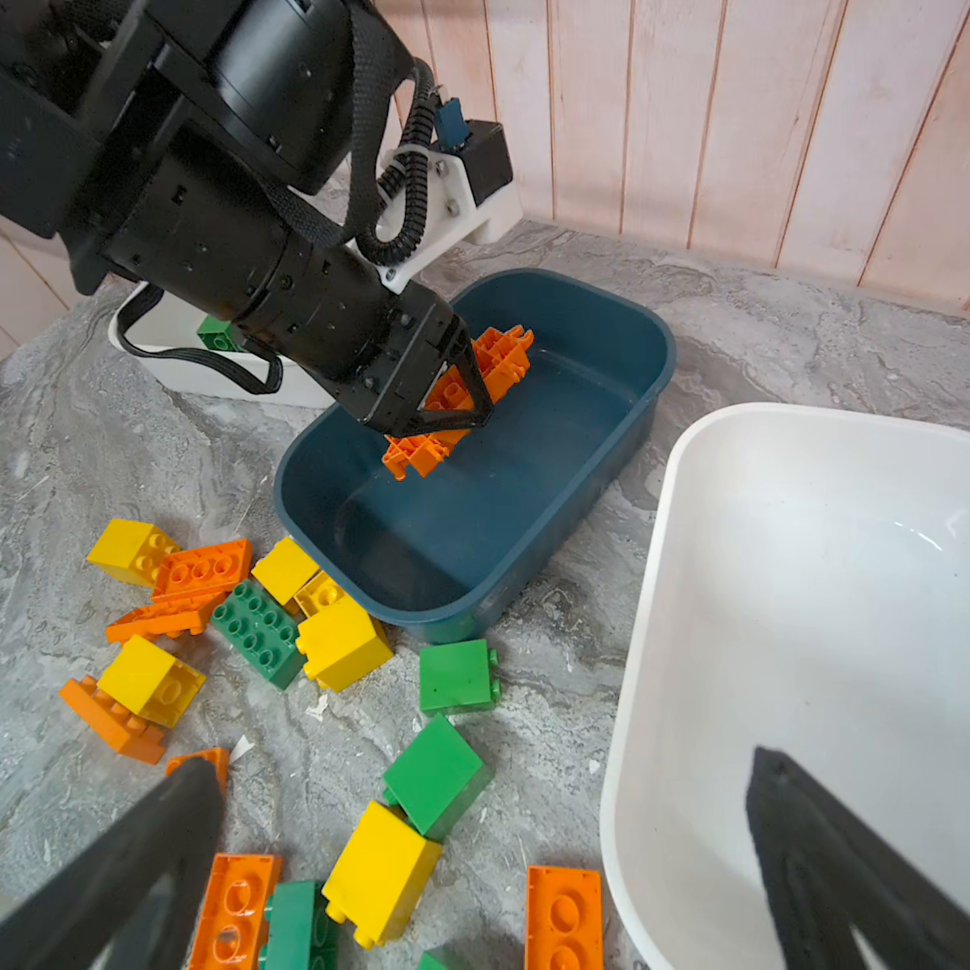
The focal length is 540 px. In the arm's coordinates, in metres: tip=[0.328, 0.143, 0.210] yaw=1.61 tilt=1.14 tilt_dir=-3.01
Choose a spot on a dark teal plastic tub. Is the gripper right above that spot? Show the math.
Dark teal plastic tub: at (655, 352)
Going straight down, the gripper lands at: (554, 870)
Error right in the picture ≈ 0.091 m
Error up in the picture ≈ 0.251 m
Picture right, in the arm's axes = (cos(yaw), sin(yaw)) = (cos(1.61), sin(1.61)) = (-0.039, 0.999)
Picture up, in the arm's axes = (-sin(yaw), cos(yaw)) = (-0.999, -0.039)
Move = error right × picture right + error up × picture up = 0.091 × (-0.039, 0.999) + 0.251 × (-0.999, -0.039) = (-0.254, 0.081) m
Target = tip + move = (0.328, 0.143) + (-0.254, 0.081) = (0.074, 0.224) m
Distance to move = √((-0.254)² + 0.081²) = 0.267 m
Lined up (within 0.02 m)? 0.267 ≥ 0.02, so no
